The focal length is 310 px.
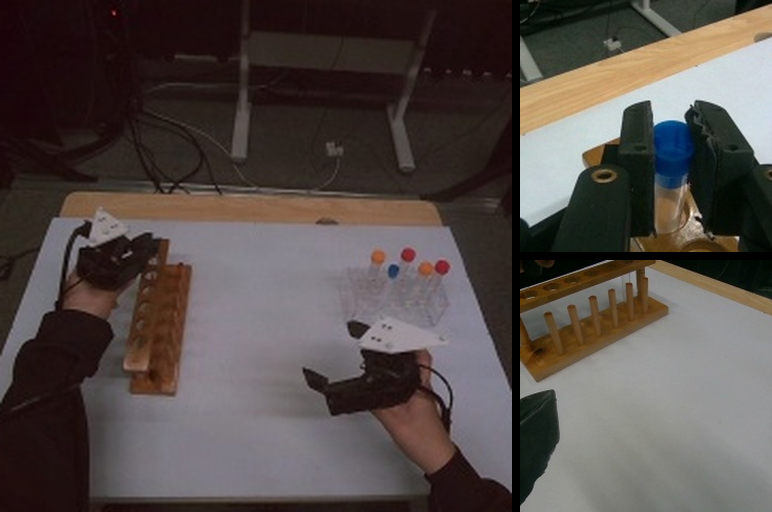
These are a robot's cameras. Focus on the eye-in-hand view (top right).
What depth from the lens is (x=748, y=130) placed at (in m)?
0.281

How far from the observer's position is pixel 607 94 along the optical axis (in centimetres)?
34.9

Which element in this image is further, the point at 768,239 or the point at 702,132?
the point at 702,132

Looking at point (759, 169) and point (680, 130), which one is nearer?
point (759, 169)

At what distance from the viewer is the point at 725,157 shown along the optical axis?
0.074 m

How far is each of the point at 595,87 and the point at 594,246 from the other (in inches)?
12.51

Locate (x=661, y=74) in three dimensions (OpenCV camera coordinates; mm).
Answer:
(18, -63, 376)

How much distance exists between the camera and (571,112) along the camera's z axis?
0.328m

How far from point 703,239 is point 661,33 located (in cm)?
160.7

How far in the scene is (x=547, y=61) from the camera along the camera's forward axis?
1.454 m

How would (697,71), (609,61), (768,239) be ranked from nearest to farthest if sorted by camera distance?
(768,239) → (697,71) → (609,61)

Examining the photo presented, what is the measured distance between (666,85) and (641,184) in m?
0.257

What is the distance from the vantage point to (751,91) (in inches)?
12.64

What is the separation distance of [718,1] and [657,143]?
2025 millimetres

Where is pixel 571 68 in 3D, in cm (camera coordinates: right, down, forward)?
(-34.4, -26.6, 141.5)

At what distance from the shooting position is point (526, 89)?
35.5cm

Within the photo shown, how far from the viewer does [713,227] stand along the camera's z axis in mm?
83

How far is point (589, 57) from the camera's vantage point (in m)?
1.475

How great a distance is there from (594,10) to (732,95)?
5.627 feet

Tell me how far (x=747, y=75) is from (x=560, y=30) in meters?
1.526

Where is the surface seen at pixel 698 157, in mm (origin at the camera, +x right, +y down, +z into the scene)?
(15, 9, 89)

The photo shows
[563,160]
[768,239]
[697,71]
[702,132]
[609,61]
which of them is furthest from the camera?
[609,61]
